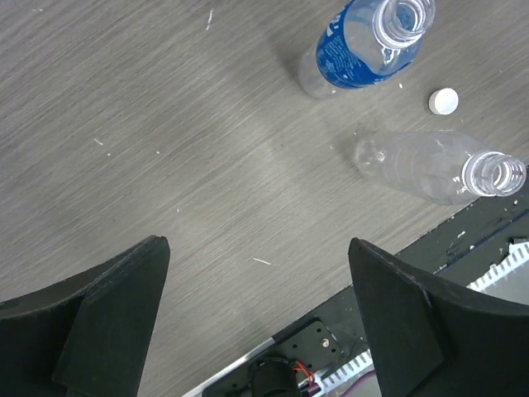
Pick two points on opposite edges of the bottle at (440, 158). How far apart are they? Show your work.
Physical span ~ 6.1 cm
Edge pixels: (440, 131), (440, 203)
Span in the image = 203 - 131 = 72 px
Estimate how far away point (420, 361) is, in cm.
8.2
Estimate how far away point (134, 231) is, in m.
0.397
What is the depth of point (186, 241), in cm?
40.7
